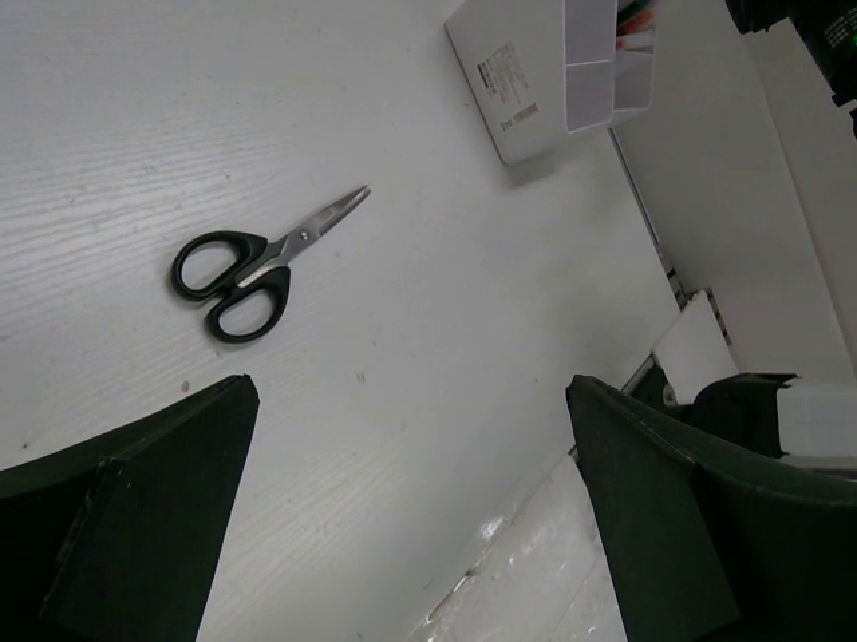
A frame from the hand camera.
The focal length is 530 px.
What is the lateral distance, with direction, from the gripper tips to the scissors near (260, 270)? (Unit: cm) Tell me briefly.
Roughly 9.5 centimetres to the left for the scissors near (260, 270).
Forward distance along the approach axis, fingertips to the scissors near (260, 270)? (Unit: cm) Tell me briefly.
13.9 centimetres.
